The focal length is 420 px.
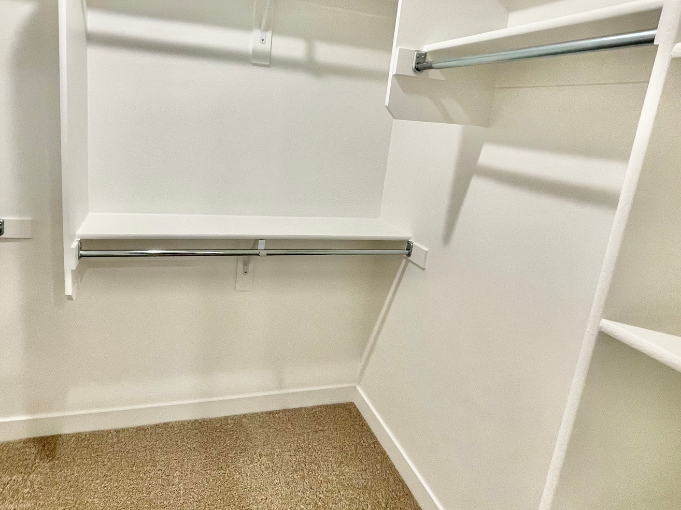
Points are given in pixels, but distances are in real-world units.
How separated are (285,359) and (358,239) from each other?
74 cm

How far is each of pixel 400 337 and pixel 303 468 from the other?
2.20 ft

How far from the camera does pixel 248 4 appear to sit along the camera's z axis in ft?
4.76

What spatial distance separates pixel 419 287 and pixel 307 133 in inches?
30.9

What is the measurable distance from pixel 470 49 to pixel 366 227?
83cm

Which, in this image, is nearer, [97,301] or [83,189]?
[83,189]

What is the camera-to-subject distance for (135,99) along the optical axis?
141 centimetres

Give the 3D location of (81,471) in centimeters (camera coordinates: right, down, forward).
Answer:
(-102, 84, 160)

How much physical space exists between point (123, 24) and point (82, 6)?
0.47 ft

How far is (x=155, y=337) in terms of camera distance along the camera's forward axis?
5.83 feet

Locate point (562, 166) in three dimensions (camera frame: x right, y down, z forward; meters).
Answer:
(0.57, -0.24, 1.16)

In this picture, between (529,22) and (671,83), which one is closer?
(671,83)

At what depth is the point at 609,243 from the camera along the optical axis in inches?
26.1

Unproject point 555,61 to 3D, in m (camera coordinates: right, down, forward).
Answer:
(0.56, -0.53, 1.15)

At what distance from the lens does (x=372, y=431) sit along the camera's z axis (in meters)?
2.09

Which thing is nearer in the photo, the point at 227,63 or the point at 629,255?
the point at 629,255

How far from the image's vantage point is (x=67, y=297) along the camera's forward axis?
1.46 m

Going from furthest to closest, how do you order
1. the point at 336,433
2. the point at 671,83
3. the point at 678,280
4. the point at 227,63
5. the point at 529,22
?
the point at 336,433 > the point at 227,63 > the point at 529,22 > the point at 678,280 > the point at 671,83

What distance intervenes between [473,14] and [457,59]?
27 cm

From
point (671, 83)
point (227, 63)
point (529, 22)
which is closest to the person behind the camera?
point (671, 83)

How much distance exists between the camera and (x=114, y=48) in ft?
4.37

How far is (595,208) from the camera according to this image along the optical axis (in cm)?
109

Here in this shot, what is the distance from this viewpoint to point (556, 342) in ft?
3.97
